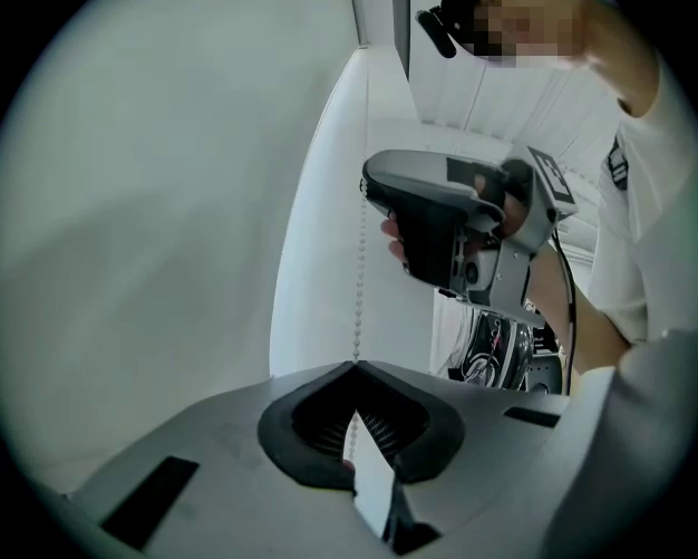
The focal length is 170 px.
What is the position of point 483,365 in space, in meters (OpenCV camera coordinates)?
(0.428, 0.276, 0.417)

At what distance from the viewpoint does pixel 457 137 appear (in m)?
1.134

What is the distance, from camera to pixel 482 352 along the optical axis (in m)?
0.429

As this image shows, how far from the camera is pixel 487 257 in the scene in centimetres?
9.4

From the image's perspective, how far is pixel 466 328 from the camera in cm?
45.9

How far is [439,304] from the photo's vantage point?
47.8 cm

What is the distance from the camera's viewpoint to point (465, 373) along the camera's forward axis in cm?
44.0

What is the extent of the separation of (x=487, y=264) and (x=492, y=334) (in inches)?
20.60

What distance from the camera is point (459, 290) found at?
130 millimetres

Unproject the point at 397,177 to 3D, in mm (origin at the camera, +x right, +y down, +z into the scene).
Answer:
(33, -70, 102)

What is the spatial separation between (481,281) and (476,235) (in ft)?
0.156

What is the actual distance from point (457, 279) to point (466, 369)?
0.514m

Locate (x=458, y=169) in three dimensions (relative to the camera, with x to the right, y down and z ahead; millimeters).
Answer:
(70, -71, 84)

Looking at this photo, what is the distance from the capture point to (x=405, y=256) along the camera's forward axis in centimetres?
14.3

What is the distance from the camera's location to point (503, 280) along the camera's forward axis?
9.0 centimetres
